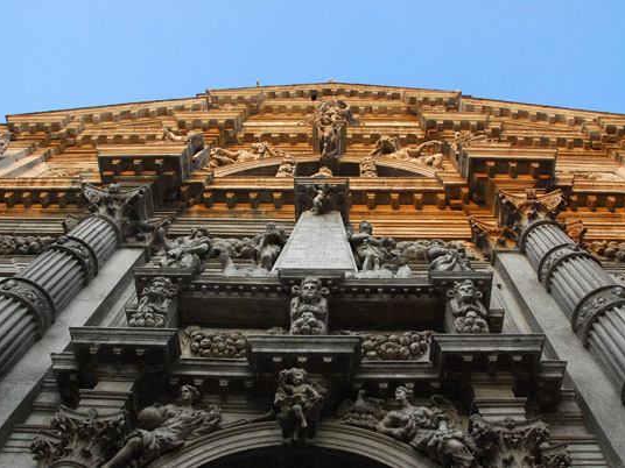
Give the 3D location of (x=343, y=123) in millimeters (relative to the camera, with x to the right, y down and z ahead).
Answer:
(1029, -3666, 21451)

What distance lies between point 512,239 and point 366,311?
4.50m

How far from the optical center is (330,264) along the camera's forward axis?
10668 millimetres

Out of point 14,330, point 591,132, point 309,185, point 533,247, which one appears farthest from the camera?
point 591,132

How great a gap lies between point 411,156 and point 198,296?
44.4 ft

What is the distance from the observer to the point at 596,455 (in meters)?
6.83

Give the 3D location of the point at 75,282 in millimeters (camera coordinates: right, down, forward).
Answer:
(-3707, 756, 10169)

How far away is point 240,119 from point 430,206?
12148 mm

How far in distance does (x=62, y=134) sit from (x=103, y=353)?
19.1 m

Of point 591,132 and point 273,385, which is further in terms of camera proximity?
point 591,132

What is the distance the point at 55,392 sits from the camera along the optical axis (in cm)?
783

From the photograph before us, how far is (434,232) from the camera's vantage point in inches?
554

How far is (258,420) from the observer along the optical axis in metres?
7.05

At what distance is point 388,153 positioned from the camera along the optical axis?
72.9ft

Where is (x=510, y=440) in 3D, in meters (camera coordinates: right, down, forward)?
(1.92, 2.01, 6.22)

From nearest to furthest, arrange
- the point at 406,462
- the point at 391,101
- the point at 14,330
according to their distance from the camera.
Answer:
the point at 406,462 < the point at 14,330 < the point at 391,101

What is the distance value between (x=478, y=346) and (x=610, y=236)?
25.5ft

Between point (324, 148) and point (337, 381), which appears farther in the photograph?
point (324, 148)

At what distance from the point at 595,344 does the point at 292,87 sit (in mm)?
27221

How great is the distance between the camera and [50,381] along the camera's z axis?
26.1 ft

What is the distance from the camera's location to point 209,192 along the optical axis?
627 inches

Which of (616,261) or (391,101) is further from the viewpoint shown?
(391,101)

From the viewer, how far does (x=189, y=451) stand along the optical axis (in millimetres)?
6662
